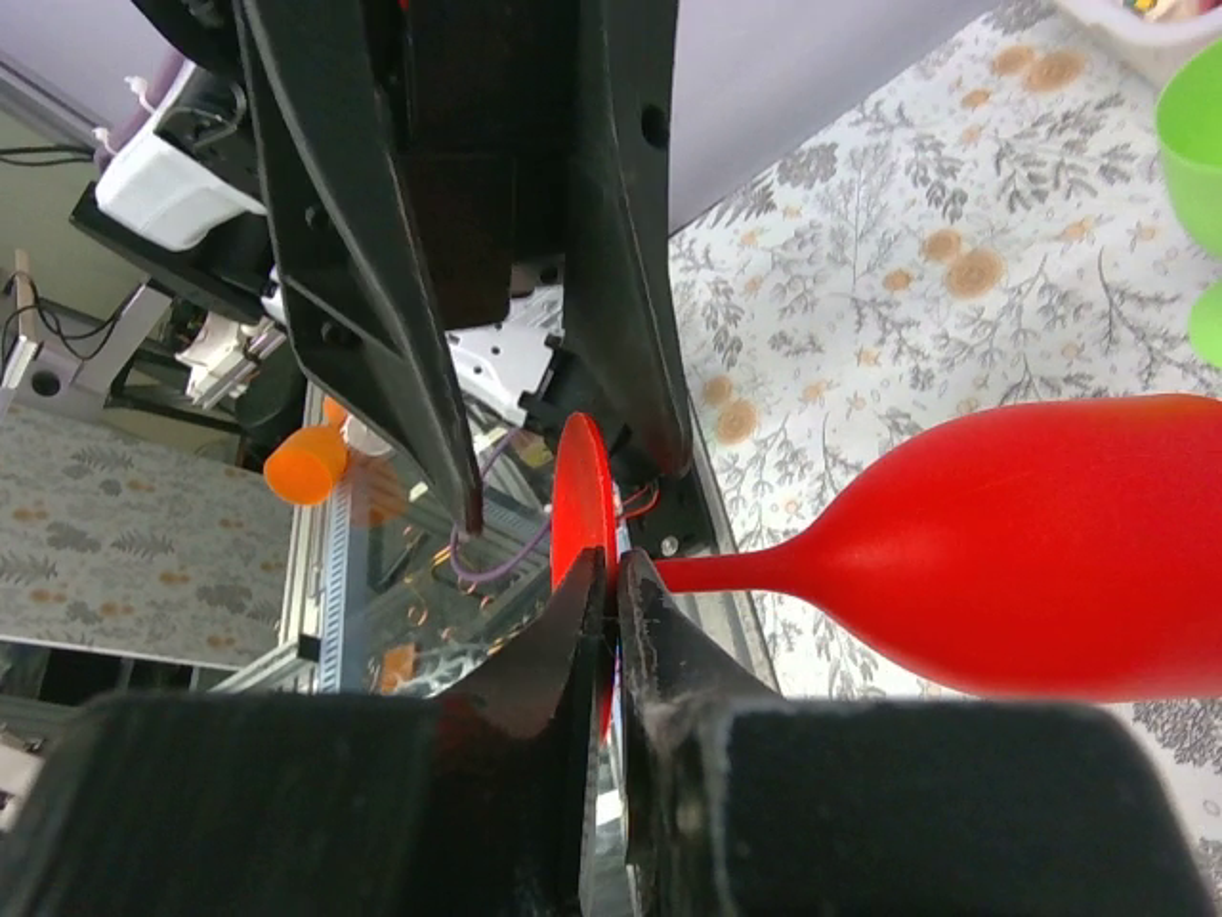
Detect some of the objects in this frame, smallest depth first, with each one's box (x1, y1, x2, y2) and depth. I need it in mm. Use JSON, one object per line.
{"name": "white plastic bowl", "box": [1056, 0, 1222, 88], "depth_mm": 409}
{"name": "orange plastic cup", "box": [263, 426, 349, 506], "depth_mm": 906}

